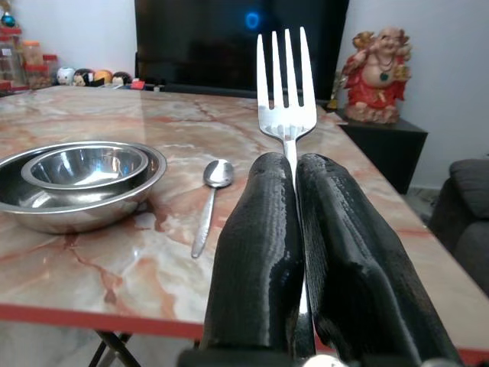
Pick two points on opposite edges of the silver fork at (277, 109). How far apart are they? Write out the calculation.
Real span ≈ 2.3 cm
Edge pixels: (258, 112), (314, 105)
Span in the image = sqrt((314 - 258)^2 + (112 - 105)^2) = 56 px
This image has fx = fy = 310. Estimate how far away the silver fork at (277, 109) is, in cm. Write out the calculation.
Depth = focal length * real span / span in the image = 310 * 2.3 / 56 = 12.7 cm
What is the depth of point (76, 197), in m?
0.273
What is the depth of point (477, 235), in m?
0.927
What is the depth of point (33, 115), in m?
0.633
